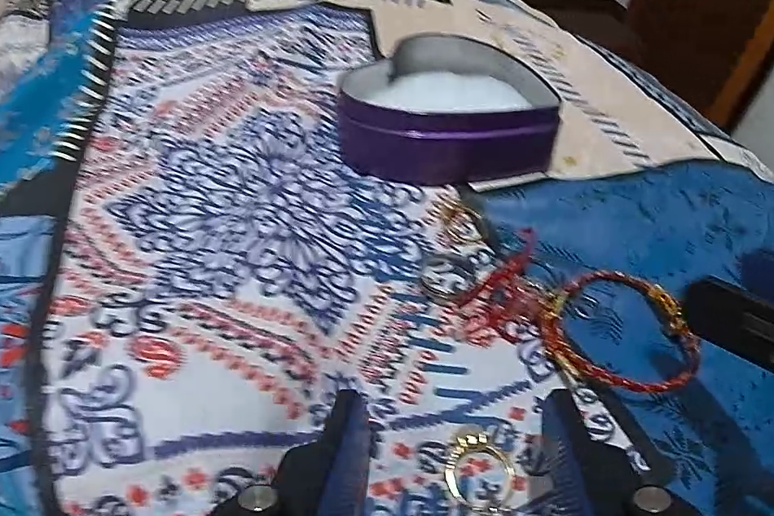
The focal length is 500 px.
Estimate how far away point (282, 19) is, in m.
0.27
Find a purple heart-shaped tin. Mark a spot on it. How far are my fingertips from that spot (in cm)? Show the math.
Where the fingertips would meet: at (454, 408), depth ≈ 13.1 cm
Purple heart-shaped tin: at (450, 120), depth ≈ 19.3 cm
Ahead = object depth − fingertip depth = 19.3 − 13.1 = 6.2 cm
Right of the fingertips ≈ -0.1 cm
Down from the fingertips ≈ -9.8 cm
Distance = √(ahead² + right² + down²) = √(6.2² + (-0.1)² + (-9.8)²) = 11.6 cm
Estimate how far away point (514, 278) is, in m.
0.18
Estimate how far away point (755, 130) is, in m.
1.06
